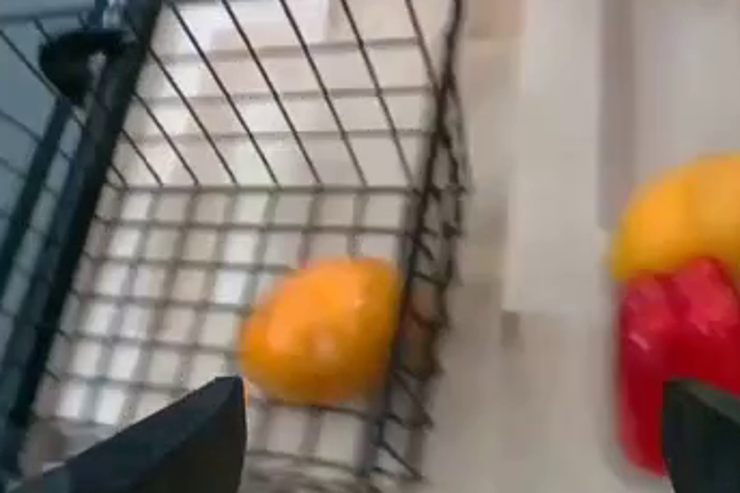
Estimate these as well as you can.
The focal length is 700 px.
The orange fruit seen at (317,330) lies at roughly 30.2 cm from the camera.
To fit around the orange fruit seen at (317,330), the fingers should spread 7.1 cm.
